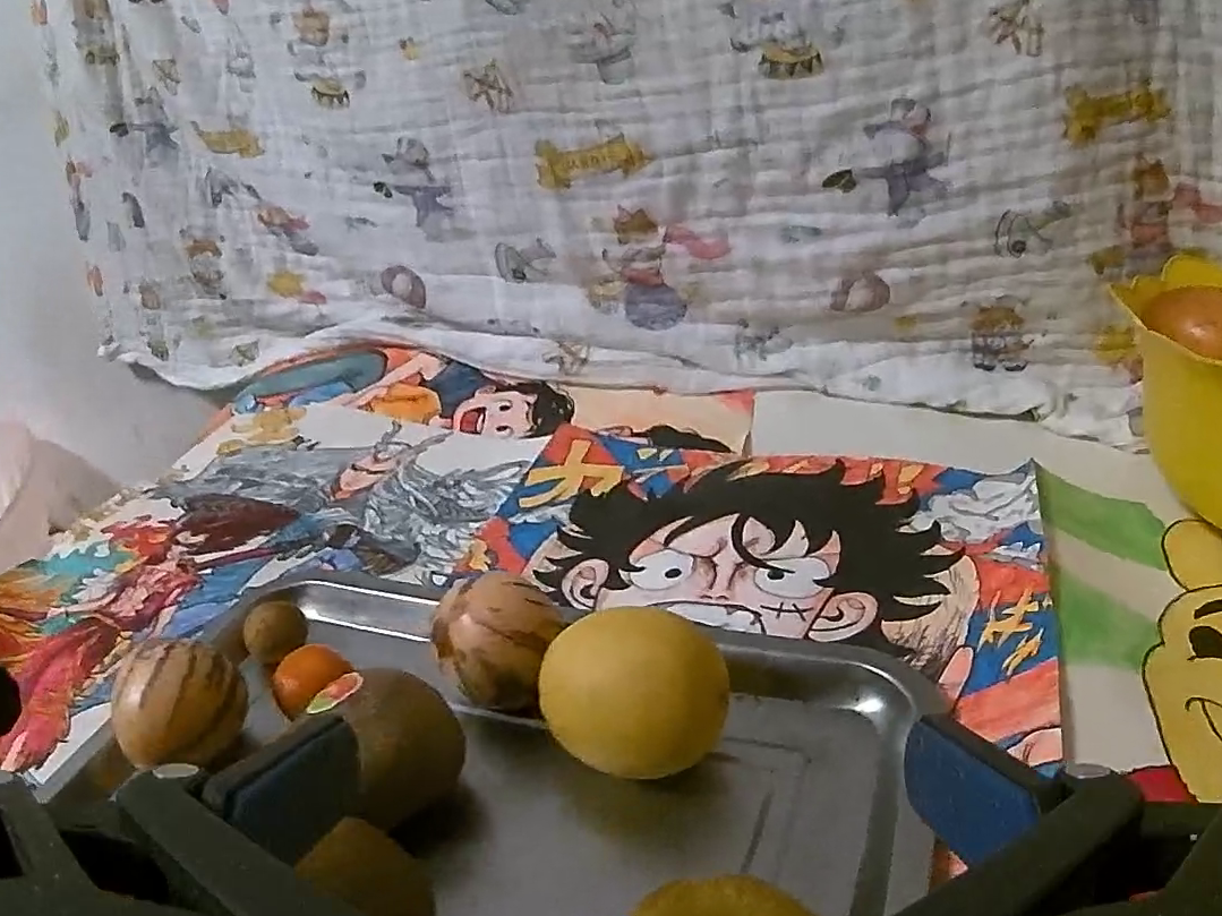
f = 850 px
With the gripper camera view in mind, would the lemon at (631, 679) be narrower than 45 mm? Nope.
Compared with the tray at (543, 848), is the lemon down or up in the picture? Up.
